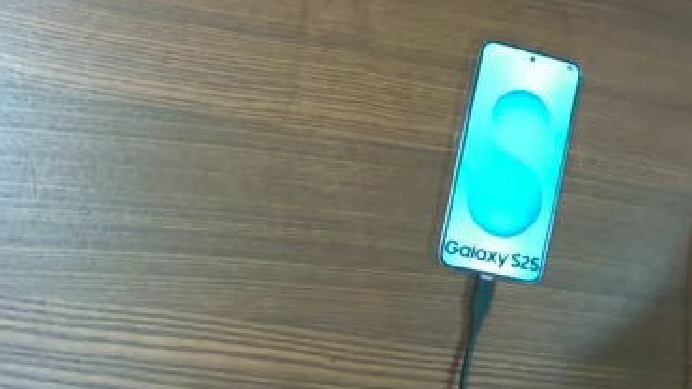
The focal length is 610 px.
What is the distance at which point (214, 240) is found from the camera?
0.368 meters

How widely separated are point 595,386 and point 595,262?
0.279 feet

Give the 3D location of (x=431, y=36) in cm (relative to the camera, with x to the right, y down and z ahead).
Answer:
(5.5, -9.9, 39.0)

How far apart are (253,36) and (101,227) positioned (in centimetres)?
14.3

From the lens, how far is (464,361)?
0.382 meters

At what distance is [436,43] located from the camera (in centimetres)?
39.0

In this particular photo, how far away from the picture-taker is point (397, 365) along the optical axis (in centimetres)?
37.8

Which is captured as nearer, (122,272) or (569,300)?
(122,272)

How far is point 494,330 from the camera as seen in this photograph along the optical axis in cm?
38.7

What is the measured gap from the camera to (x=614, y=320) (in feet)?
1.304

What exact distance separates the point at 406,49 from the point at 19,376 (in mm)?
301

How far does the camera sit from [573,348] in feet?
1.290

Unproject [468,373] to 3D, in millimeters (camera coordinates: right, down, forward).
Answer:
(80, 116, 383)

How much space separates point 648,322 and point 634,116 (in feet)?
0.466

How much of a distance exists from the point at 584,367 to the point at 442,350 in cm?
10.2

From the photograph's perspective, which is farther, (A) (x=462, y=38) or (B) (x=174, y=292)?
(A) (x=462, y=38)

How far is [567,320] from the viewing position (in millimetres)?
393

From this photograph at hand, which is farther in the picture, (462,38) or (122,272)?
(462,38)

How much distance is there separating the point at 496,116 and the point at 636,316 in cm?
17.0

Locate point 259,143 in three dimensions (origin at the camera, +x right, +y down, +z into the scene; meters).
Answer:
(-0.051, -0.030, 0.374)

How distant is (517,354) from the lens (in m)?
0.388
